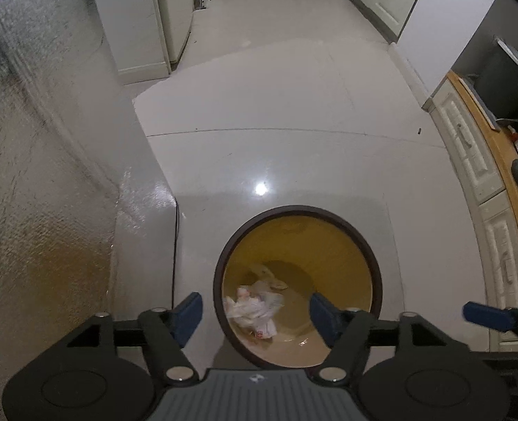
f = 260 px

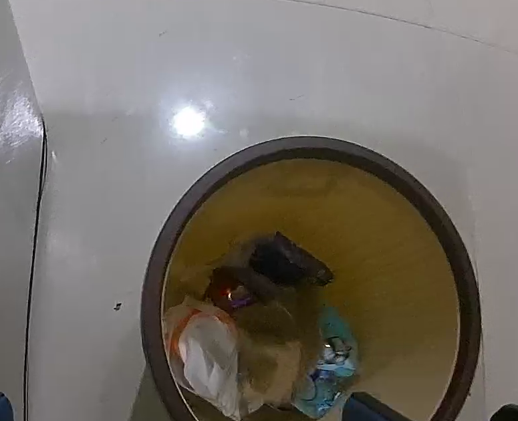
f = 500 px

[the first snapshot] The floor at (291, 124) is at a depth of 78.0 centimeters.
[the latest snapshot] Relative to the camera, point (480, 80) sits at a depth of 78.7 centimeters.
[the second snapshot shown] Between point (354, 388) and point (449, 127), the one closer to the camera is point (354, 388).
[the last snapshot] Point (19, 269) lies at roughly 41.1 centimeters from the camera.
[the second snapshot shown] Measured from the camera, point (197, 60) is 64.9 centimeters away.
